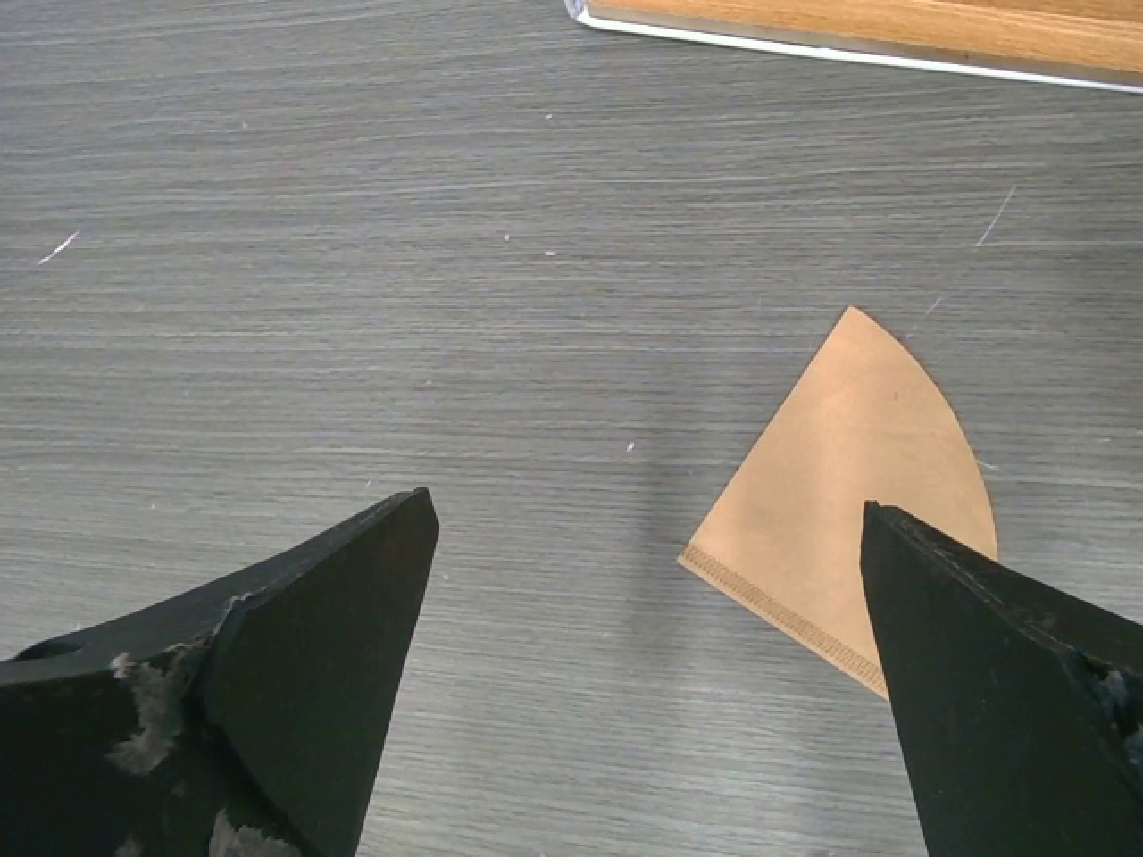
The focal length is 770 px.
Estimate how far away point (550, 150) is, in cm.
33.6
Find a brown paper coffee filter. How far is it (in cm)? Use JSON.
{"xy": [861, 441], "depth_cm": 28.9}
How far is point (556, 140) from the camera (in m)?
0.337
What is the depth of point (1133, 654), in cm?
7.6
